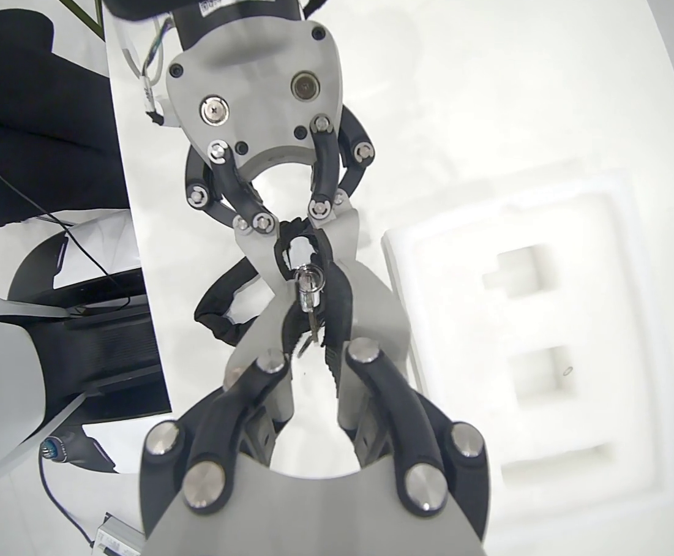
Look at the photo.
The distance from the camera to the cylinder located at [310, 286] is 115 millimetres.
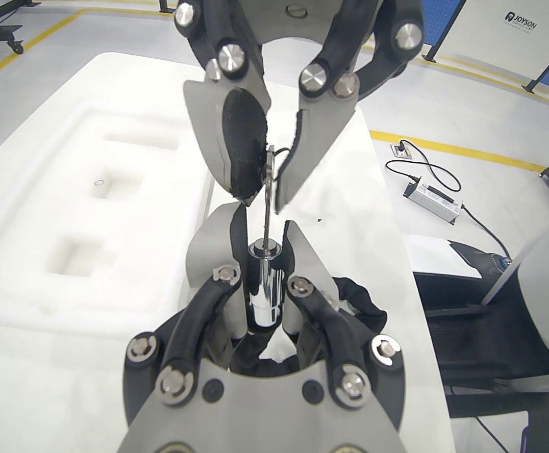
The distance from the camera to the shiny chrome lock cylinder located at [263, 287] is 111 millimetres.
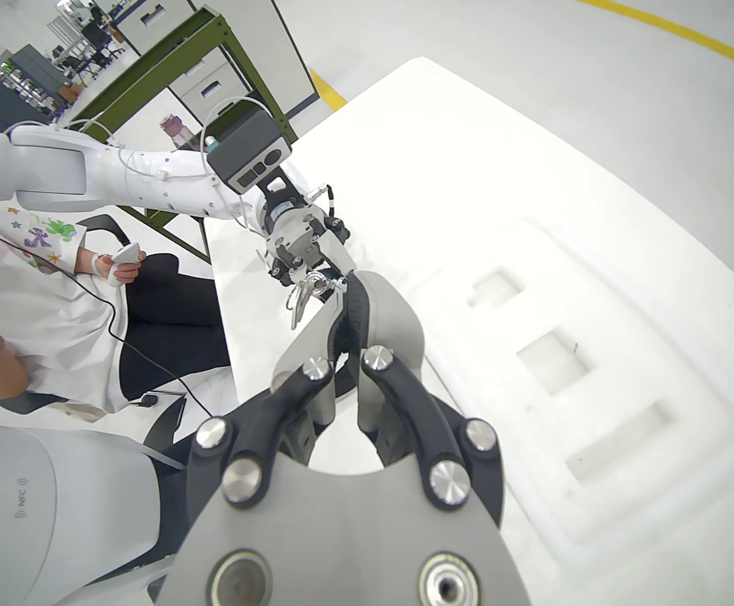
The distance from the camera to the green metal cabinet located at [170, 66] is 721 millimetres.
